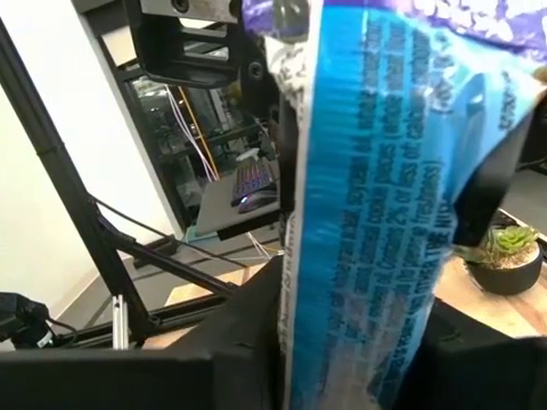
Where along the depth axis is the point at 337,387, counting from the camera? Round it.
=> ~0.07 m
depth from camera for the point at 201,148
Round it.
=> ~3.68 m
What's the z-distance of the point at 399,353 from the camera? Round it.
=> ~0.06 m
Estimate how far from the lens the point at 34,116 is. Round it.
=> ~0.62 m
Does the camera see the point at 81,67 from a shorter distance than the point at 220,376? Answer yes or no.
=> no
